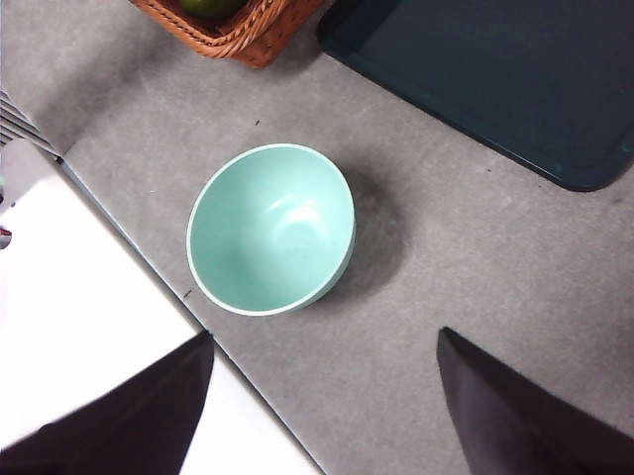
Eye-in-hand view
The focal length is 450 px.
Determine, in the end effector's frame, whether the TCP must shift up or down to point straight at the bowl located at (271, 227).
Down.
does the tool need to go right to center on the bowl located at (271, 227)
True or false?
False.
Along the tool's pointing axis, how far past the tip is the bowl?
22.6 centimeters.
